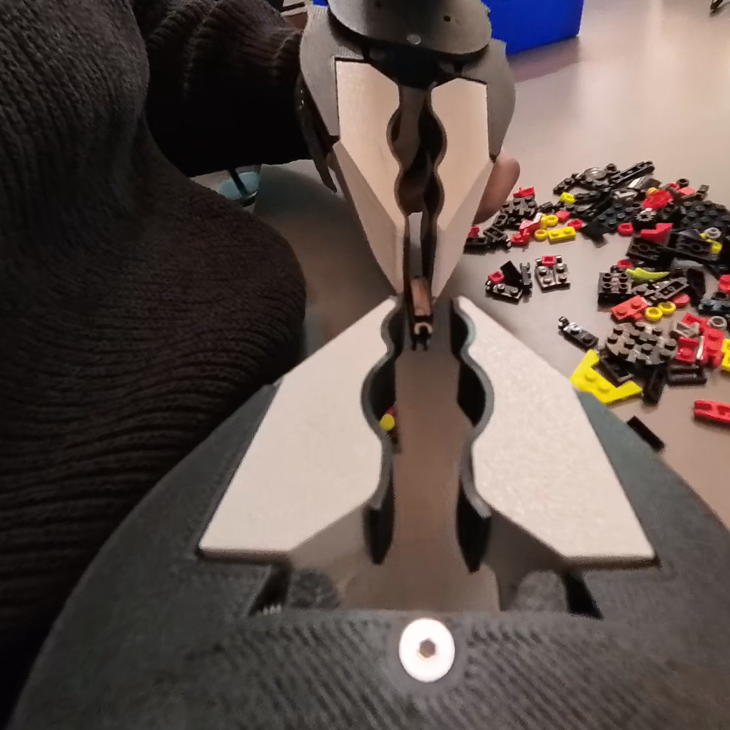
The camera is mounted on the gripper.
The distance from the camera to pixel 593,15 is 48.0cm.
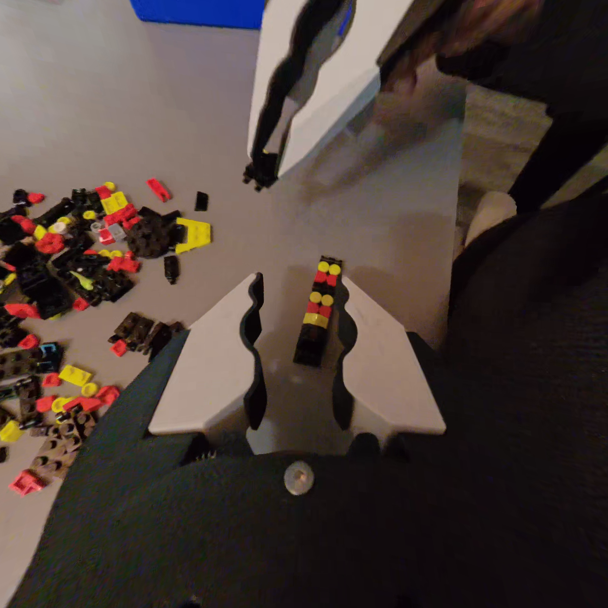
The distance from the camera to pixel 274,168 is 14.4cm.
